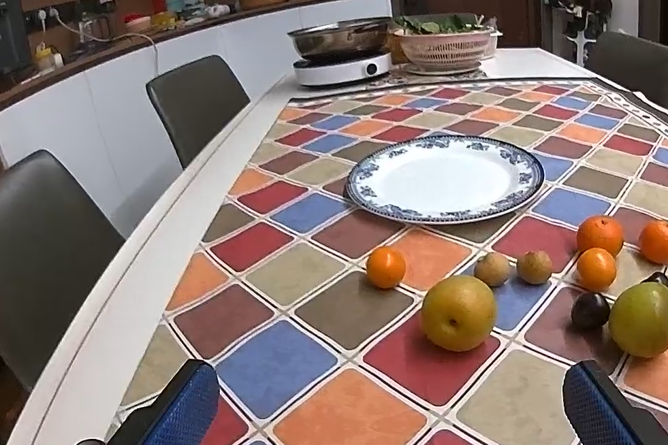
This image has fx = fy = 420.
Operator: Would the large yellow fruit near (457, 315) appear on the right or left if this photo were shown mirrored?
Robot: left
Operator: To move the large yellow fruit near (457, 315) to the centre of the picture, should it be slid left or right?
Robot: left
